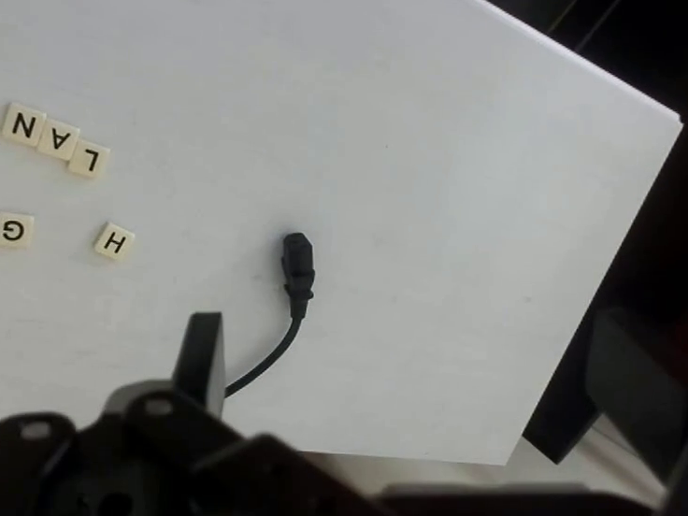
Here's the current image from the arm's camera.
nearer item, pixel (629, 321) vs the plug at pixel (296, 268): pixel (629, 321)
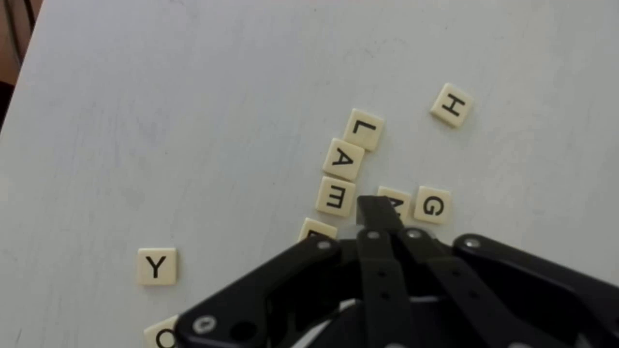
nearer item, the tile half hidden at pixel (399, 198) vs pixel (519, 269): pixel (519, 269)
